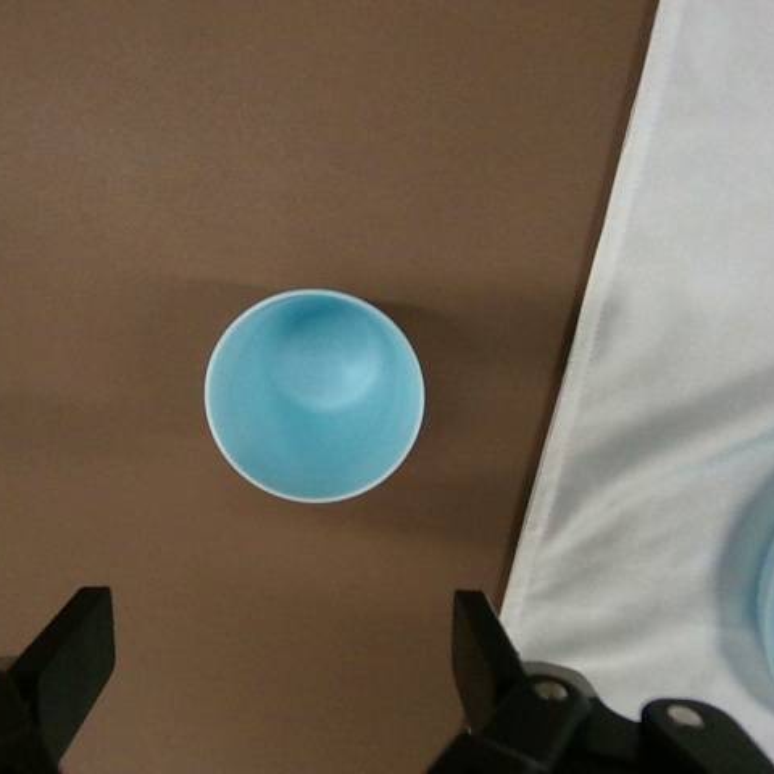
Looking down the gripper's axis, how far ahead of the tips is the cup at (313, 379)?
14.3 centimetres in the pointing direction.
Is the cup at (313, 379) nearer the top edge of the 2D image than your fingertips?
Yes.
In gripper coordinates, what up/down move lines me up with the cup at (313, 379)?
Shift 5.7 centimetres up.
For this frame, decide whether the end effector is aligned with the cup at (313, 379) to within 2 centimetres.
No.
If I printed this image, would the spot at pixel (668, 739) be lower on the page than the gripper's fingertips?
Yes.
